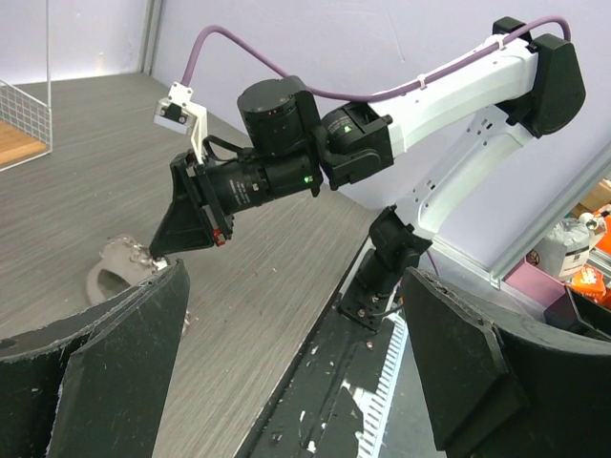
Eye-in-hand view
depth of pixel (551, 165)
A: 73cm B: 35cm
A
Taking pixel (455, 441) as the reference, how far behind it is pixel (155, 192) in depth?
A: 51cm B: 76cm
A
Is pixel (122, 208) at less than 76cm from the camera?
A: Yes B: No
A
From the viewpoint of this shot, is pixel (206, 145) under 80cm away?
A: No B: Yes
B
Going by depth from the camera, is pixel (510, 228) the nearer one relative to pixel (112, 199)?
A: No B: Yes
A
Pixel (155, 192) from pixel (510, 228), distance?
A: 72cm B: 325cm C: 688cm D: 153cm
A
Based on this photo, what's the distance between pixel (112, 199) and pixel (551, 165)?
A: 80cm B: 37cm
A
